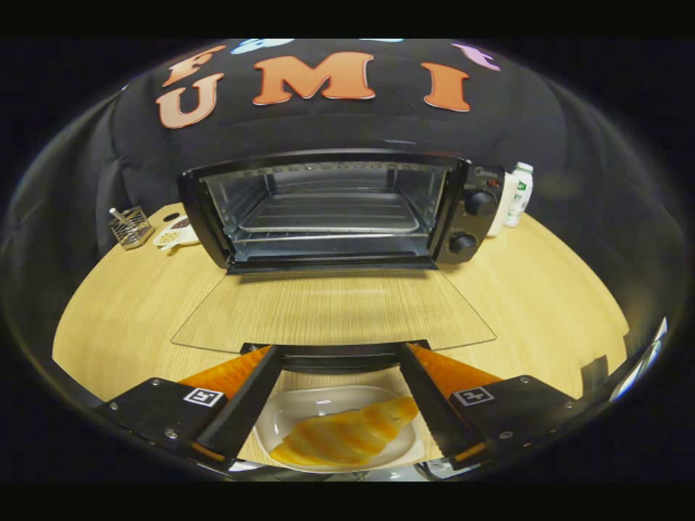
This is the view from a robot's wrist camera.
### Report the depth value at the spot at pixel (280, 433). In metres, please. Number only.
0.145

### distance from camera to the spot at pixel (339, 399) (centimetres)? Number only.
18.0

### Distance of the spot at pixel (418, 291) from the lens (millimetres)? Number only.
317

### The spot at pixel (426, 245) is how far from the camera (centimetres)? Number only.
32.8

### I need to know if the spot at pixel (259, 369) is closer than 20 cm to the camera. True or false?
true

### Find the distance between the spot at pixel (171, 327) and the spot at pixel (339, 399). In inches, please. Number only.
9.7

